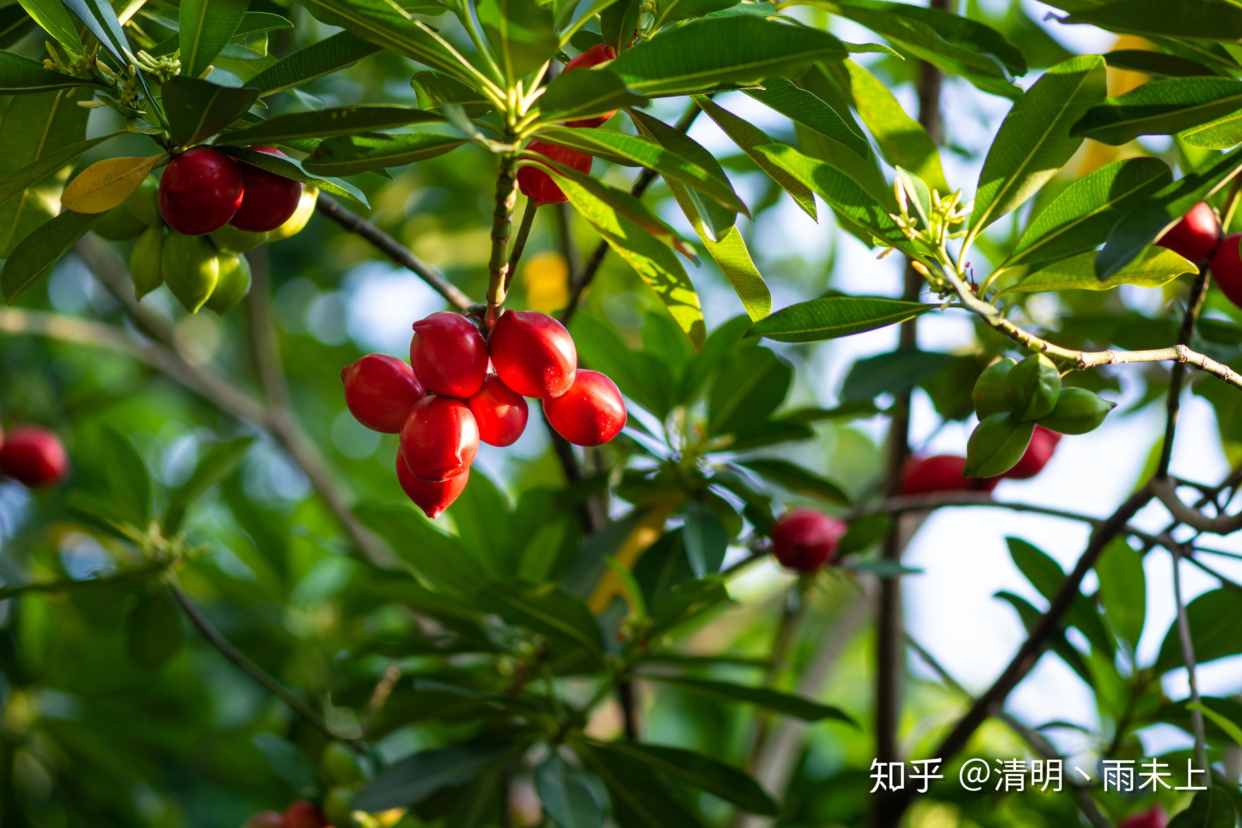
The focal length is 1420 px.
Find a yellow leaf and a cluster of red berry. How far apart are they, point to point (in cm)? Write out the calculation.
Yellow leaf: at (107, 183), depth ≈ 36.8 cm
Cluster of red berry: at (477, 397), depth ≈ 36.1 cm
Gap across the image ≈ 11.2 cm
Depth gap = 36.8 - 36.1 = 0.7 cm
Total distance = √(gap across the image² + depth gap²) = √(11.2² + 0.7²) = 11.2 cm
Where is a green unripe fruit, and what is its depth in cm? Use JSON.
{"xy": [189, 268], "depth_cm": 41.2}
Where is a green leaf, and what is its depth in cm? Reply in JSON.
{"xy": [721, 53], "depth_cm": 33.2}
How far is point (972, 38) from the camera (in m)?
0.386
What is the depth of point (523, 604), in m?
0.467
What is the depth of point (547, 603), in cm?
46.5
